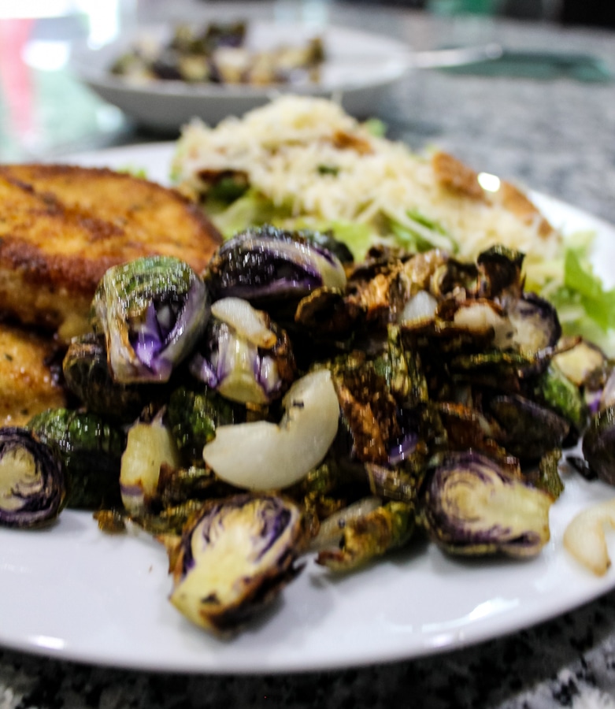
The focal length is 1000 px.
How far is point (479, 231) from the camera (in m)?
0.361
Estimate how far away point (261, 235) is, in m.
0.265
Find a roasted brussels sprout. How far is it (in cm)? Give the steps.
Location: (236, 560)
Edge pixels: (186, 617), (287, 500)
Apparent size = √((287 − 186)² + (617 − 500)²) = 155 px
Physical size ≈ 3.5 cm
Depth = focal length × physical size ÷ apparent size = 1000 × 3.5 ÷ 155 = 22.6 cm
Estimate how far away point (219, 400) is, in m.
0.252
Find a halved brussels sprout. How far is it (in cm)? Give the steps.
Location: (271, 266)
Edge pixels: (208, 268), (340, 265)
Apparent size = √((340 − 208)² + (268 − 265)²) = 132 px
Physical size ≈ 3.4 cm
Depth = focal length × physical size ÷ apparent size = 1000 × 3.4 ÷ 132 = 25.8 cm
